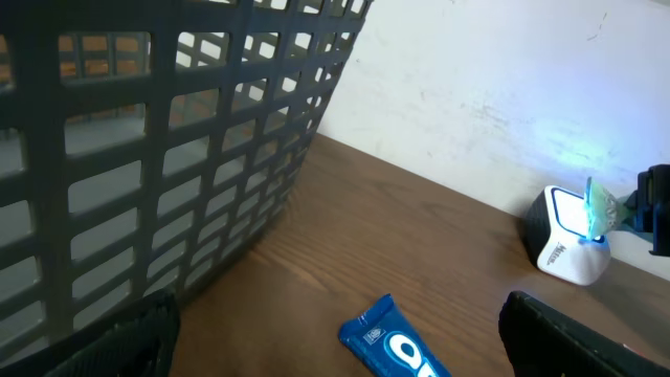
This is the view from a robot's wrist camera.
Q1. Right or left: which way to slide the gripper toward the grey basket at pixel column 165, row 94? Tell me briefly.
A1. The grey basket lies to the gripper's left.

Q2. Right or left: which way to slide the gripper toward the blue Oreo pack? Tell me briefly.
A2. The blue Oreo pack lies to the gripper's right.

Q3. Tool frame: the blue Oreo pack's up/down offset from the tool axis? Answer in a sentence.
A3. To line the gripper up with the blue Oreo pack in its own frame, it must move 6.1 inches down.

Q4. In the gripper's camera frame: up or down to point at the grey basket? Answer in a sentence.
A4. In the wrist camera image, pointing straight at the grey basket requires the gripper to move up.

